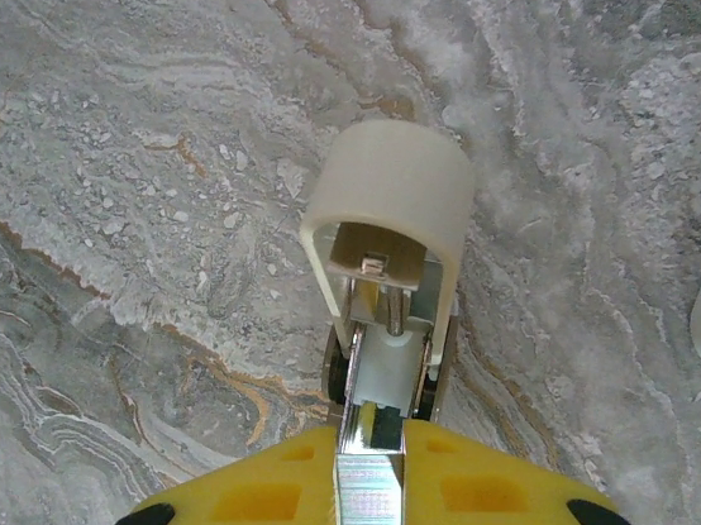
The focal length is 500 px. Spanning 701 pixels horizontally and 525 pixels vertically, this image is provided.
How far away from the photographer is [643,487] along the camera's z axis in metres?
0.117

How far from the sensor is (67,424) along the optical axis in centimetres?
15.1

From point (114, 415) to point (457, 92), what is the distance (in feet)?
0.440

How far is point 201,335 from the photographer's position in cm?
14.2

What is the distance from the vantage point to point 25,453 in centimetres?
15.4

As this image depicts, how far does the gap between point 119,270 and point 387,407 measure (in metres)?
0.092

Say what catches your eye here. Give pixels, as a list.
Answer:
- stapler (389, 192)

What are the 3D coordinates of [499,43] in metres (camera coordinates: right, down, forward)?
(0.038, -0.057, 0.126)

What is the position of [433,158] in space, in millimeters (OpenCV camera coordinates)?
(11, -14, 66)

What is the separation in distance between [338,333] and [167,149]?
0.082 m

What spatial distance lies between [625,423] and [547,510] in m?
0.072

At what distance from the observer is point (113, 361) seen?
0.485 feet

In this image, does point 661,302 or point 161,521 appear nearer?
point 161,521

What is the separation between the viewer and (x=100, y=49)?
0.151m

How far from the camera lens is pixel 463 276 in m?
0.127

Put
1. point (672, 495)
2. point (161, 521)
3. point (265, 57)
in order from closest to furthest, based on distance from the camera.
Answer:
point (161, 521)
point (672, 495)
point (265, 57)

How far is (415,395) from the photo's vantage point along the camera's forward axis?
105mm

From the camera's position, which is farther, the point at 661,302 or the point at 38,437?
the point at 38,437
